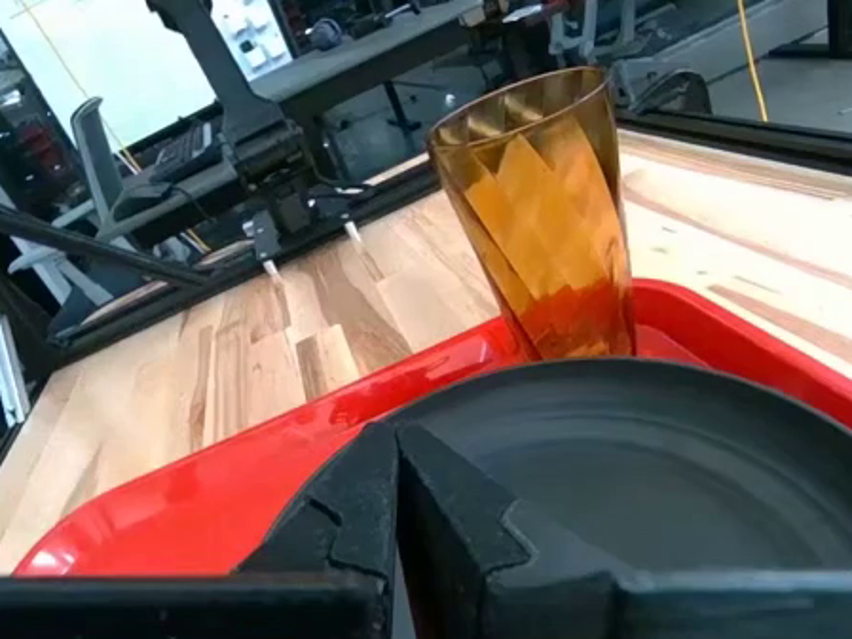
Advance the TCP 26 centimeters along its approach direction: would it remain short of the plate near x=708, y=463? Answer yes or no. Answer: no
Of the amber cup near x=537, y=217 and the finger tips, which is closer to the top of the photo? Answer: the amber cup near x=537, y=217
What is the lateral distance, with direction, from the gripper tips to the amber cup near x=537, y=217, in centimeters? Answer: 8.5 centimeters to the right
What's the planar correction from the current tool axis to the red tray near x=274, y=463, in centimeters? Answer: 5.4 centimeters to the left / 16.7 centimeters down
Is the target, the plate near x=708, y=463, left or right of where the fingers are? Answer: right
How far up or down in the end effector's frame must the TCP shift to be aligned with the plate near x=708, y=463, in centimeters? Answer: 9.0 centimeters down
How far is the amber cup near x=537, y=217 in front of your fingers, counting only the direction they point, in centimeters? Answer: 20.3 centimeters
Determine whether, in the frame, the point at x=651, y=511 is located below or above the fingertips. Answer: below
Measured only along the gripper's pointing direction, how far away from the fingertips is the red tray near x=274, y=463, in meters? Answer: 0.261 meters
